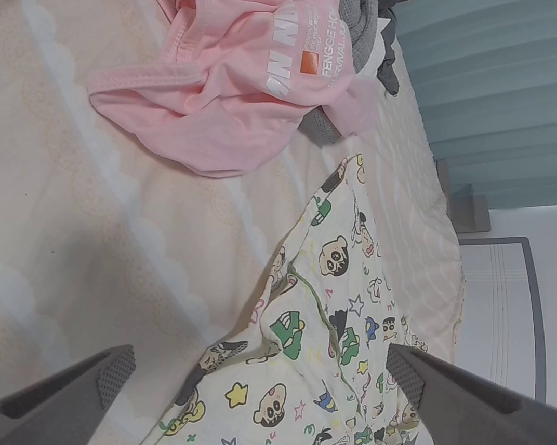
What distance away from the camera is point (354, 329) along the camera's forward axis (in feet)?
1.077

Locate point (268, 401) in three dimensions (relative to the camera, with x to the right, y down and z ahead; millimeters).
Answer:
(-6, 147, 195)

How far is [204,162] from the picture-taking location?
16.2cm

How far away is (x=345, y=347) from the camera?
0.310 meters

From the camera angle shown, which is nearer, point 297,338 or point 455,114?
point 297,338

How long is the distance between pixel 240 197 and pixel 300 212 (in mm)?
72

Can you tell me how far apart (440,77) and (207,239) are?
1.500 m

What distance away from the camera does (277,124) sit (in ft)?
0.668

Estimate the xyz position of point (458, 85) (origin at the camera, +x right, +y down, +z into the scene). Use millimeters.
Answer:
(918, -685, 1126)

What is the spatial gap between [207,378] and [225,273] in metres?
0.074

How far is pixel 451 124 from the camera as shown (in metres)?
1.280

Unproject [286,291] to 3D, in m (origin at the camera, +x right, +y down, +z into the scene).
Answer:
(0.007, 0.059, 0.228)

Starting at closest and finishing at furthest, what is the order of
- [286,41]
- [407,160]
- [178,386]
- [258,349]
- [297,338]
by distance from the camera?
[178,386]
[286,41]
[258,349]
[297,338]
[407,160]

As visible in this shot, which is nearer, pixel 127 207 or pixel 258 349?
pixel 127 207

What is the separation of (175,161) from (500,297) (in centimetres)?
136.4

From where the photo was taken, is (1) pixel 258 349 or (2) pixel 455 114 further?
(2) pixel 455 114

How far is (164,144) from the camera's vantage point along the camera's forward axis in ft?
0.467

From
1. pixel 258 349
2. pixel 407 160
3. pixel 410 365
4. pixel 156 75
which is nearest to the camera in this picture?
pixel 410 365

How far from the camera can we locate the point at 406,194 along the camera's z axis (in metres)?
0.580

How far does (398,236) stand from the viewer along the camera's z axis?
1.768 feet

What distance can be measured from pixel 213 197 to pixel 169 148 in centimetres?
5.1

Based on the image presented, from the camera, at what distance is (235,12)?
0.160 meters

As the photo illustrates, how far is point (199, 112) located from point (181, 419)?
7.75 inches
